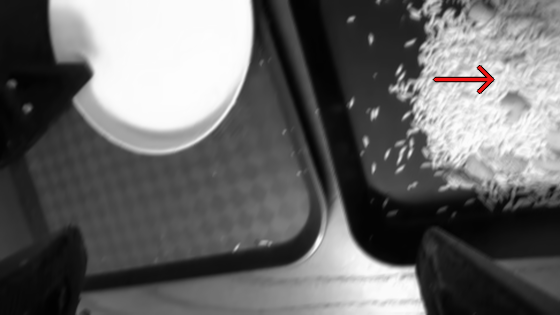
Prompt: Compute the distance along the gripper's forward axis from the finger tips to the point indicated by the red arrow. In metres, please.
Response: 0.133 metres

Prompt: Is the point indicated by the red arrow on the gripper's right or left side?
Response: right

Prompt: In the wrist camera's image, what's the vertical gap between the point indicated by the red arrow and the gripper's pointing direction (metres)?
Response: up: 0.006 metres

